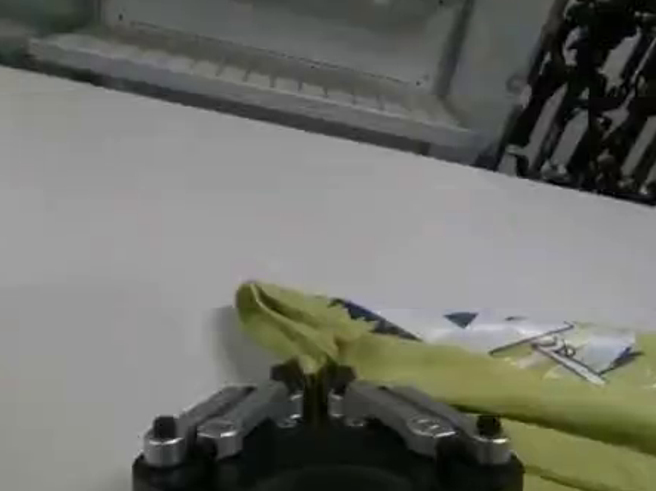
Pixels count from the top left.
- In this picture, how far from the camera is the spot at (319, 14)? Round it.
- 124 cm
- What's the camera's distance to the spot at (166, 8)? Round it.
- 121 cm
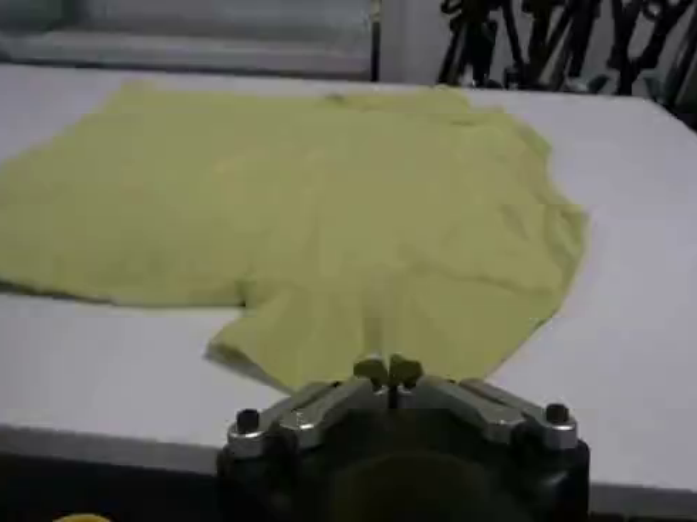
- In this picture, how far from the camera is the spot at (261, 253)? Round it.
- 33 cm
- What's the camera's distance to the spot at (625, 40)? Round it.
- 117 cm
